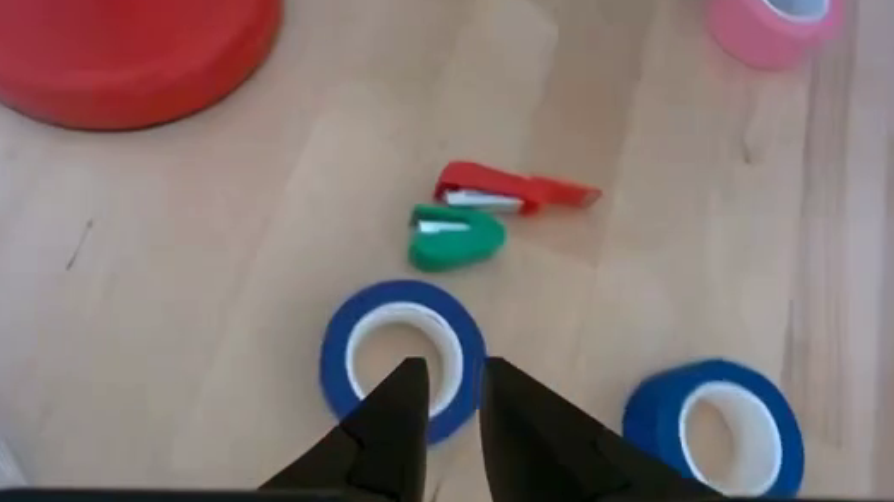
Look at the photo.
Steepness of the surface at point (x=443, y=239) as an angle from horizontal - 5 deg
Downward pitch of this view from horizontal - 66 deg
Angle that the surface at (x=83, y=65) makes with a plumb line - 86 deg
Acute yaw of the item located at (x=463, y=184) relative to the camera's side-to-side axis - 2 deg
